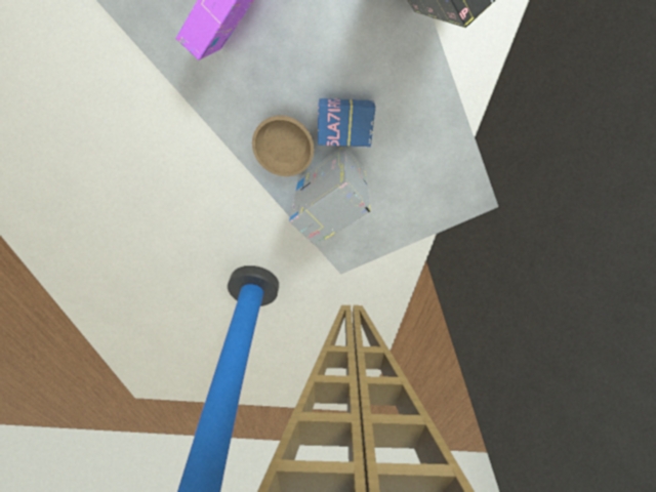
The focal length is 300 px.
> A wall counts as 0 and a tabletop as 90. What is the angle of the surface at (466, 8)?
90 degrees
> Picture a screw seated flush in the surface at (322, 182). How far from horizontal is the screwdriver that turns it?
0 degrees
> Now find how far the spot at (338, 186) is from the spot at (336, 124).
0.079 m
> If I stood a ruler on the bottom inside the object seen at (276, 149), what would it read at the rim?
0.017 m
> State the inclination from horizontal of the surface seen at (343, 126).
0 degrees
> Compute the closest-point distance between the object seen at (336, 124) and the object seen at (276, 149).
0.006 m
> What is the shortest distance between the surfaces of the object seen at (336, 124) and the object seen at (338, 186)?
0.006 m
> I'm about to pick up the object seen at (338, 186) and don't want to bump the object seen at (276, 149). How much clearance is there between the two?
0.010 m
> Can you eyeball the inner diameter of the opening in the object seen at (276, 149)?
0.066 m
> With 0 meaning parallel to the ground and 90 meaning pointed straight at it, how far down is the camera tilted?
49 degrees
